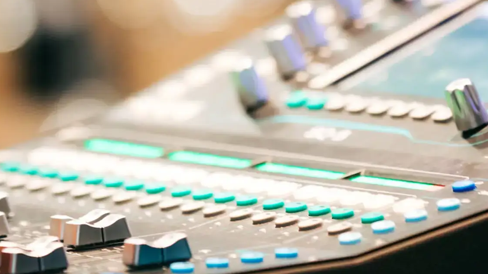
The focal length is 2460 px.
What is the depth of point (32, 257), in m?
1.066
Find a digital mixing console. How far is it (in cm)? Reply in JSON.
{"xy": [274, 205], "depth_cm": 114.9}
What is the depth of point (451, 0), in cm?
139.4
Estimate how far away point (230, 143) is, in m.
1.286
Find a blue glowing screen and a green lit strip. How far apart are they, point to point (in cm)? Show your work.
Blue glowing screen: pixel (479, 55), depth ≈ 128.9 cm
Green lit strip: pixel (299, 171), depth ≈ 122.0 cm
Offset in the image plane ≈ 11.5 cm
Depth offset = 128.9 − 122.0 = 6.9 cm
Straight-line distance = √(offset in the image plane² + depth offset²) = √(11.5² + 6.9²) = 13.4 cm
